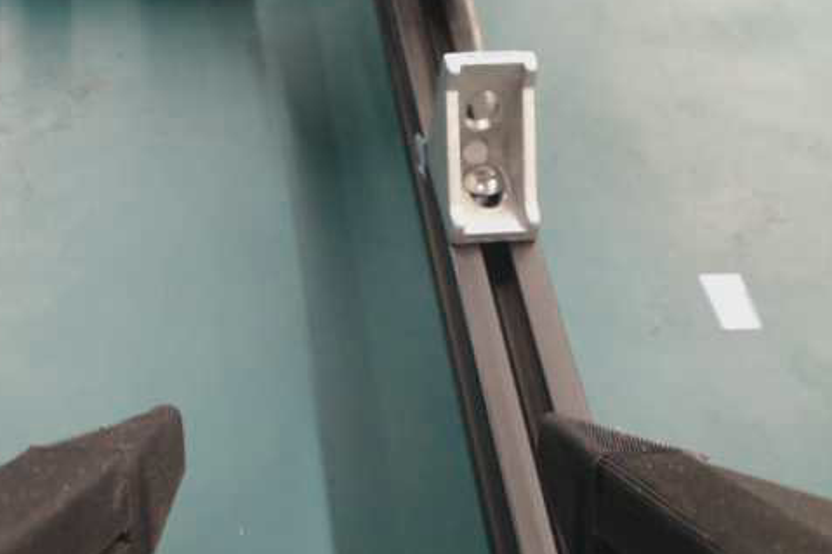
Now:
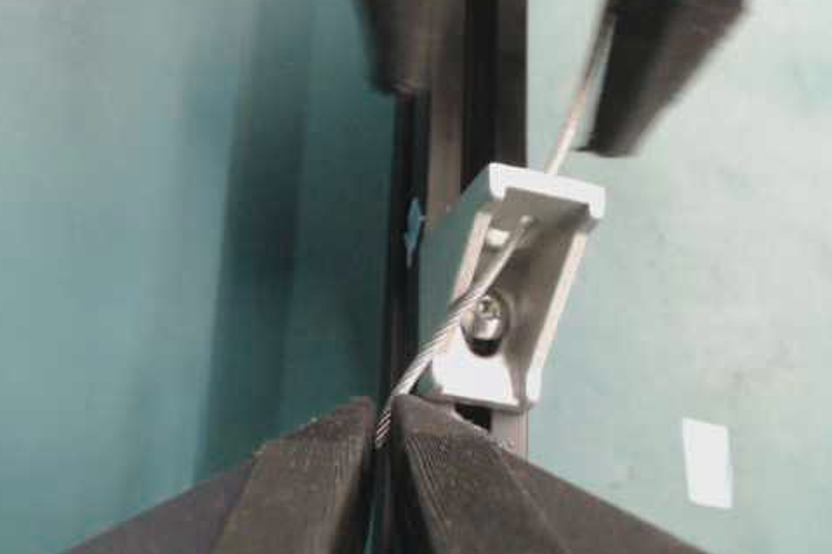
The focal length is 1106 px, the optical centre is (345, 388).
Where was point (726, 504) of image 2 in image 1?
[756, 325]
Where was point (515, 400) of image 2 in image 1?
[523, 228]
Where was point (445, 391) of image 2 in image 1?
[467, 232]
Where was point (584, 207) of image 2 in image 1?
[521, 66]
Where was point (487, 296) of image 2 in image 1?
[483, 167]
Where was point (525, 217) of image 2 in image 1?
[488, 94]
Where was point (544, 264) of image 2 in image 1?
[515, 128]
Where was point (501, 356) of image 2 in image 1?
[504, 204]
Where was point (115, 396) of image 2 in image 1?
[240, 343]
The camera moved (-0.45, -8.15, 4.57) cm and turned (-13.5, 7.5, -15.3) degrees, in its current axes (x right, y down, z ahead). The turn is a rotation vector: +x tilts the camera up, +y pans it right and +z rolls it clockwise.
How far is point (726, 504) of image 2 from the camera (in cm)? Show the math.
Match in image 1: (756, 325)
Lens distortion: small
With the camera's turn undone = (756, 325) rotated by (13.5, -7.5, 15.3) degrees = (645, 159)
Shift in y = 159 - 504 = -345 px
Pixels from centre = 159 - 388 = -229 px
Depth = (focal length · move down - pixels from centre · move ahead) / shift = (1106 · (-8.15) - (-229) · 4.57) / (-345) = (-9013.9 - (-1046.53)) / (-345) = -7967.37 / (-345) = 23.1 cm
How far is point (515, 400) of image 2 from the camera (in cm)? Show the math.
Match in image 1: (523, 228)
Lens distortion: small
With the camera's turn undone = (523, 228) rotated by (13.5, -7.5, 15.3) degrees = (457, -8)
Shift in y = -8 - 400 = -408 px
Pixels from centre = -8 - 388 = -396 px
Depth = (focal length · move down - pixels from centre · move ahead) / shift = (1106 · (-8.15) - (-396) · 4.57) / (-408) = (-9013.9 - (-1809.72)) / (-408) = -7204.18 / (-408) = 17.7 cm
